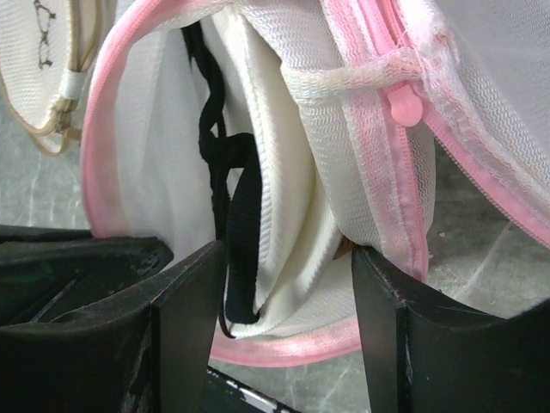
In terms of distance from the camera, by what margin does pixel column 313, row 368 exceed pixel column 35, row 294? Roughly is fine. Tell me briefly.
Pixel column 313, row 368 is 93mm farther back.
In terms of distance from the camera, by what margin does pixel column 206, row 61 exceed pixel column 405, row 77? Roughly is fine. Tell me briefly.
Pixel column 206, row 61 is 69mm farther back.
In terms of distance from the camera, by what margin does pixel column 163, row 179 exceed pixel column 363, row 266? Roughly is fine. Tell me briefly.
Pixel column 163, row 179 is 61mm farther back.
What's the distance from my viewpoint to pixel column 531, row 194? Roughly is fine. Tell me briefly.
Looks like 109mm.
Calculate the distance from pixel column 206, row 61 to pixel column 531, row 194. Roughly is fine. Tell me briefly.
~140mm
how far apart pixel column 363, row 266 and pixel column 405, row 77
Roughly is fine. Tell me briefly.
60mm or so.
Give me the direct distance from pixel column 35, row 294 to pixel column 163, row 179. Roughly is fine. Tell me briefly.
Somewhere around 70mm.
